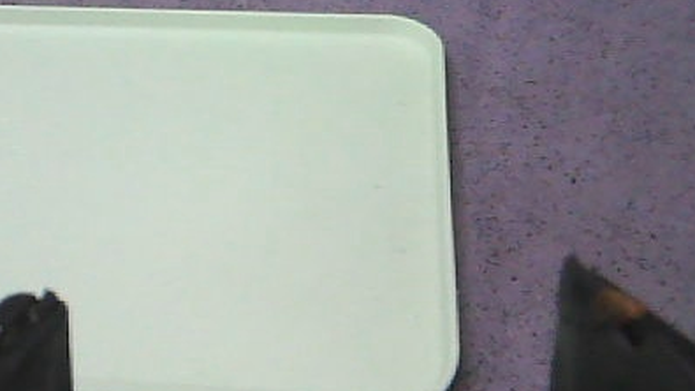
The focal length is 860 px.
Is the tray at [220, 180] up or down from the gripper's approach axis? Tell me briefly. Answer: It's down.
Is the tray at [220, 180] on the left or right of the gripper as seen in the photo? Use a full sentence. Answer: To line up with the tray at [220, 180], the gripper must shift left.
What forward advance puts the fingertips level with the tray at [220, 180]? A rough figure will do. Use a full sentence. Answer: The remaining forward travel before the fingers are even with the tray at [220, 180] is 27 centimetres.
